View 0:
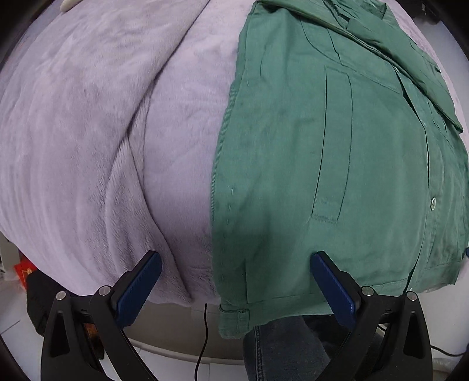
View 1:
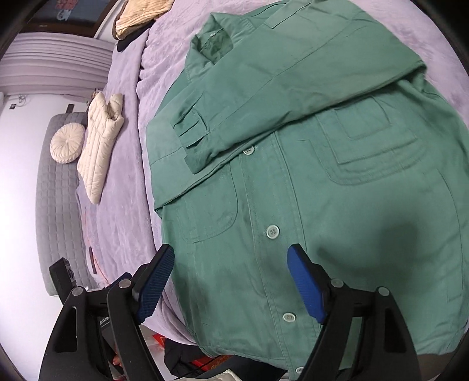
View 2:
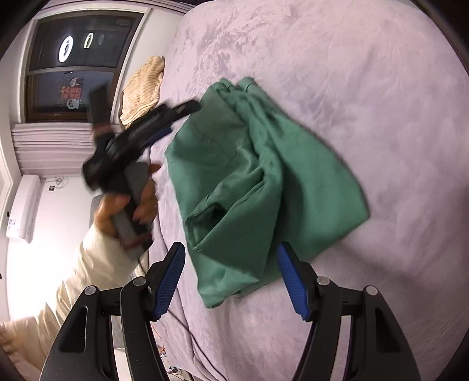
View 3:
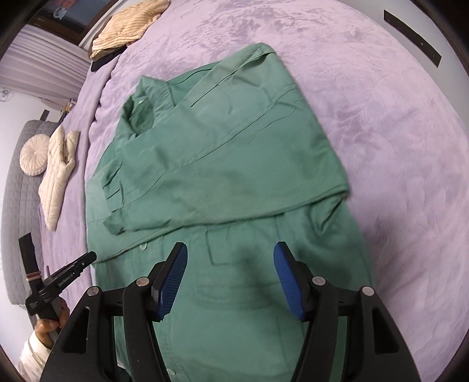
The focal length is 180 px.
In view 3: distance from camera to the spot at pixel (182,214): 8.3 in.
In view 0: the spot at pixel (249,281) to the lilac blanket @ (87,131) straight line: 6.0 in.
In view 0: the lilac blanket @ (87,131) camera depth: 3.5 in.
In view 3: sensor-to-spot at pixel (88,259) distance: 9.0 in.
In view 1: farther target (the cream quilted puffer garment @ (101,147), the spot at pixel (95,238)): The spot at pixel (95,238).
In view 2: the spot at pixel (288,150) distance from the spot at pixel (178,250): 4.8 in.
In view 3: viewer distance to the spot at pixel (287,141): 6.2 in.
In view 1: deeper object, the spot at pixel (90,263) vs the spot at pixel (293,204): The spot at pixel (90,263).
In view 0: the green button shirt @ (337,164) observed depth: 4.1 in.
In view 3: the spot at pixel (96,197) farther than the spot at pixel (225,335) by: 6.6 in.
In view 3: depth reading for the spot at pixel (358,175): 5.0 in.
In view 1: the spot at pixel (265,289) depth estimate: 7.1 in.
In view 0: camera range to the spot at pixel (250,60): 3.6 in.
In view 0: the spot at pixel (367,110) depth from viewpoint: 3.9 in.
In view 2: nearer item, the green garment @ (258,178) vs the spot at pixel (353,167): The spot at pixel (353,167).
